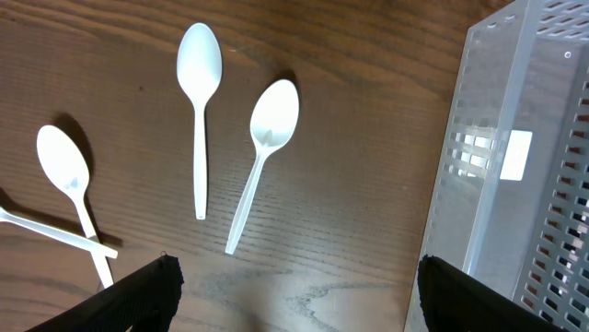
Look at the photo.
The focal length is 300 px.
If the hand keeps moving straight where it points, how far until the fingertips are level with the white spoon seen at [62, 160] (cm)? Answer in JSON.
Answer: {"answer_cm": 15.9}
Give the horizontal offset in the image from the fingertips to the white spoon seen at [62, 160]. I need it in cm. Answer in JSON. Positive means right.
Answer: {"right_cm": -20.2}
